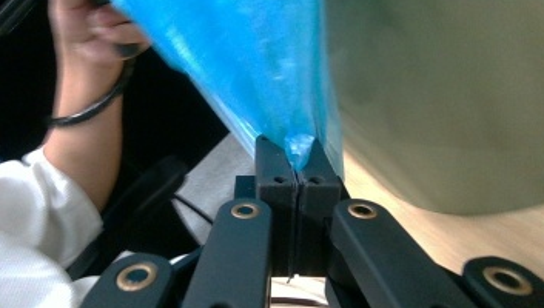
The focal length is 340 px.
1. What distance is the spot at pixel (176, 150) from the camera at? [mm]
1399
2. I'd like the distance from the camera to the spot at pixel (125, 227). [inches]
17.6
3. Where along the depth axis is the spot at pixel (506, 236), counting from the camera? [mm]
179
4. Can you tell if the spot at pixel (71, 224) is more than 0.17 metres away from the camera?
Yes
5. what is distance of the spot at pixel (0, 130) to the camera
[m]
1.025
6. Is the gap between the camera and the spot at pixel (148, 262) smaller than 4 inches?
Yes
